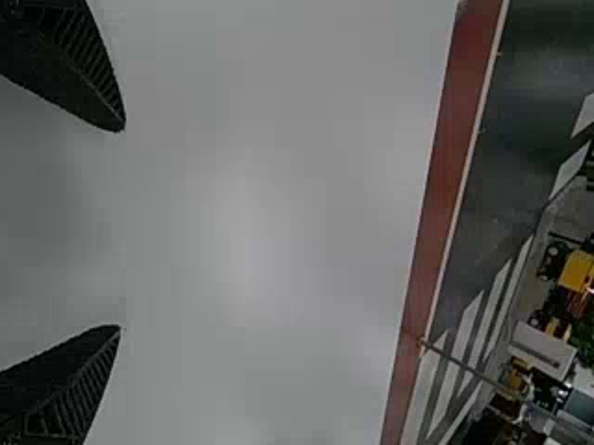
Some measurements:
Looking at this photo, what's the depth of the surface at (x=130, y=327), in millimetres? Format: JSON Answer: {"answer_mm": 216}
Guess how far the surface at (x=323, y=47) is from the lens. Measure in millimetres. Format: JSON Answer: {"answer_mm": 253}
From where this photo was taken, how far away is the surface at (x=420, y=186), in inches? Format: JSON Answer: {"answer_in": 17.1}
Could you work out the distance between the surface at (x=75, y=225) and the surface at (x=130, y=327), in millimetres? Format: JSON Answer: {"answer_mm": 70}
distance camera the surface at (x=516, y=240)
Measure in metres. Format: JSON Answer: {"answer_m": 4.972}
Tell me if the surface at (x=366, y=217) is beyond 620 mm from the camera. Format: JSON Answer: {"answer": false}
